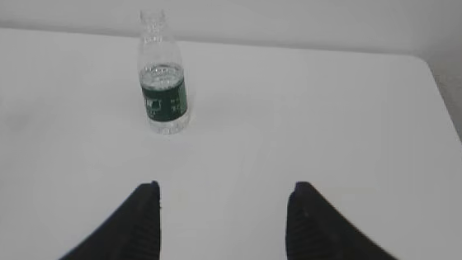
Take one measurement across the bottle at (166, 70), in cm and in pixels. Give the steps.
Actual size: about 5.8 cm
Edge pixels: (138, 74), (183, 69)
Apparent size = sqrt((183 - 138)^2 + (74 - 69)^2) = 45 px
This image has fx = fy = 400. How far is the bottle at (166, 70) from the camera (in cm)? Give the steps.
Distance = focal length * actual size / apparent size = 400 * 5.8 / 45 = 51.6 cm
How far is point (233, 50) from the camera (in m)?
0.752
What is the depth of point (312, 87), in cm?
66.5
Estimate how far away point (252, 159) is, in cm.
53.9
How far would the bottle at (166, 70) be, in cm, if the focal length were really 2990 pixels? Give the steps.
Distance = focal length * actual size / apparent size = 2990 * 5.8 / 45 = 385.4 cm
